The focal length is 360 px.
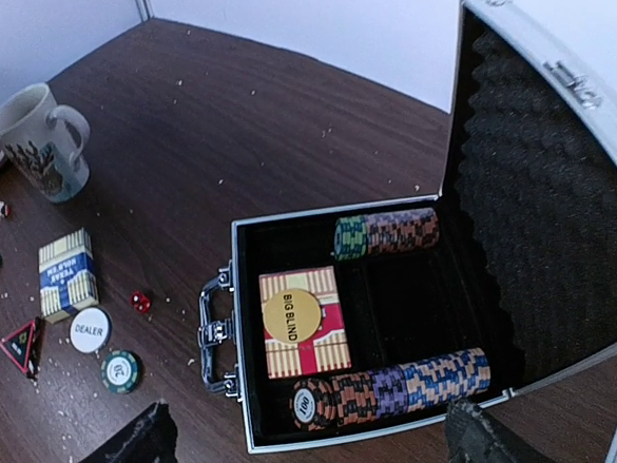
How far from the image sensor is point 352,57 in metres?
0.525

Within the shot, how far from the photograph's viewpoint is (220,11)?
614 millimetres

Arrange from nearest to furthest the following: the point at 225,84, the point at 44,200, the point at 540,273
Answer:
the point at 540,273
the point at 44,200
the point at 225,84

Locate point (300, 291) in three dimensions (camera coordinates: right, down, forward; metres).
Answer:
(-0.007, 0.050, 0.294)

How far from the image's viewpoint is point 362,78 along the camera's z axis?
0.519 meters

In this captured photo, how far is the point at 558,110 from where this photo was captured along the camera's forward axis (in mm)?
140

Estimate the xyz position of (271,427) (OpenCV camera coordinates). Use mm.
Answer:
(-28, 149, 244)

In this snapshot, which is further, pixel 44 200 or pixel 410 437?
pixel 44 200

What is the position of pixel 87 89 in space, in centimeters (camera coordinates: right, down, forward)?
(-42.2, -27.2, 55.5)

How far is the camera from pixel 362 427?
0.770ft

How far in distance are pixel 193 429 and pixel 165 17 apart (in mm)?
879

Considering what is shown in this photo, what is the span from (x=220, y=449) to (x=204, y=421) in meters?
0.028

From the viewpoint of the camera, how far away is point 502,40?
161 mm

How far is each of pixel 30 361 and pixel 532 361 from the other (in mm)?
462

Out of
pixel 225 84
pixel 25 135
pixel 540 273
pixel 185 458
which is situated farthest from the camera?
pixel 225 84

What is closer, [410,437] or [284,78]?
[410,437]

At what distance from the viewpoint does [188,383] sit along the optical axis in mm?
280

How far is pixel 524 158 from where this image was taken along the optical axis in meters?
0.188

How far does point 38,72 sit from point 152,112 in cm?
44.3

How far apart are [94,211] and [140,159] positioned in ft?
0.308

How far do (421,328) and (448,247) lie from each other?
7.7 centimetres

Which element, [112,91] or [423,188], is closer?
[423,188]

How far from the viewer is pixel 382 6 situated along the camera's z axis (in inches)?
16.79
